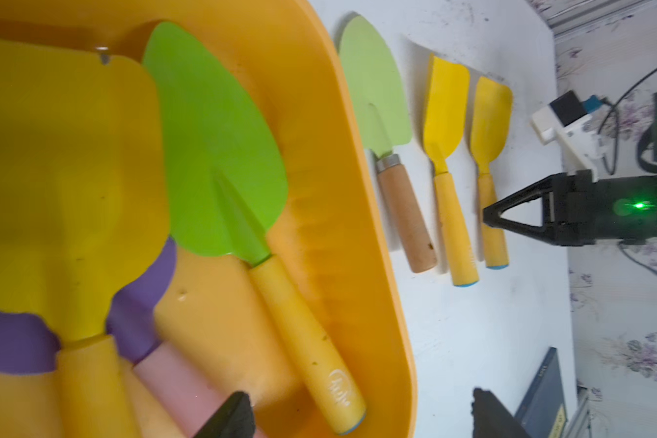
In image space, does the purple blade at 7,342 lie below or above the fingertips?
Above.

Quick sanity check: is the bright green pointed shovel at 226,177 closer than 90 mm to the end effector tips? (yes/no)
No.

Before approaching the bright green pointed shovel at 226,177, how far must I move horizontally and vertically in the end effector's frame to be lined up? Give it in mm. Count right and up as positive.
[-76, 29]

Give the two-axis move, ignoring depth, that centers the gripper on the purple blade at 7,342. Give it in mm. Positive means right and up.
[-126, 1]

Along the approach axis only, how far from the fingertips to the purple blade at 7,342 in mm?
22

